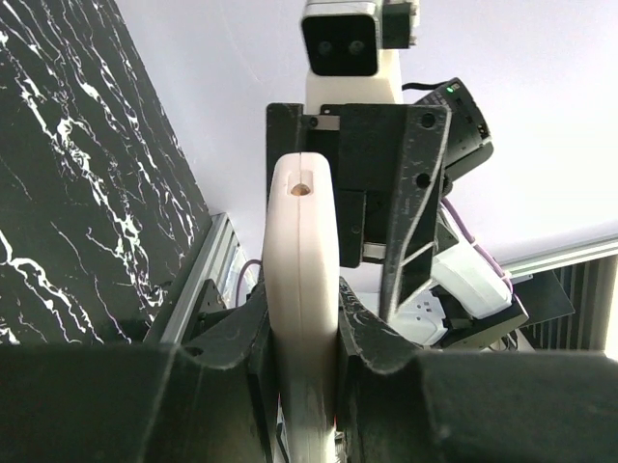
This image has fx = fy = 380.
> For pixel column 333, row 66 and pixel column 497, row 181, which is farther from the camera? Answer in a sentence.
I think pixel column 497, row 181.
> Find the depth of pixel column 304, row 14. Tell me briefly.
Estimated at 19.6 cm.
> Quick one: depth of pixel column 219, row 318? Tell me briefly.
About 50.7 cm from the camera.
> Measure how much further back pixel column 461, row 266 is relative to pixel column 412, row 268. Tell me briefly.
17.8 cm farther.
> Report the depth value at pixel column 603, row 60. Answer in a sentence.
It's 62.5 cm away.
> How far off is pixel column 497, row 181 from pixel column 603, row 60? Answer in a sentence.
It's about 25.1 cm.
